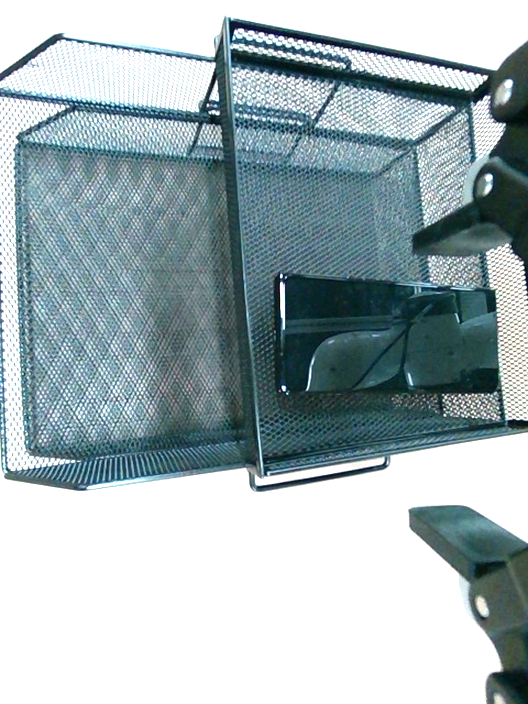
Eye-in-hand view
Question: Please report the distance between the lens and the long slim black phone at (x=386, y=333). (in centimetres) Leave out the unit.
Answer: 26

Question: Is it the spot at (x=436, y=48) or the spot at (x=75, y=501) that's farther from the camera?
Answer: spot at (x=436, y=48)

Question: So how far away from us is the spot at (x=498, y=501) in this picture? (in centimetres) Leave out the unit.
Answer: 45

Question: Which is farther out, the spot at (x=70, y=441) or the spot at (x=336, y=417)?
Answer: spot at (x=70, y=441)

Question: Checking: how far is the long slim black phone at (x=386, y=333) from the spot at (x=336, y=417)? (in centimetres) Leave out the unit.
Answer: 6

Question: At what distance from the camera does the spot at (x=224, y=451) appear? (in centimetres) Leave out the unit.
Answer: 27

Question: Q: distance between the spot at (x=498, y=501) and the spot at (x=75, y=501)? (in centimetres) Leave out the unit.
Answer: 42

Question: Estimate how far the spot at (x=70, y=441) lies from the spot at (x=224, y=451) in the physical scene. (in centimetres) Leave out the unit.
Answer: 13

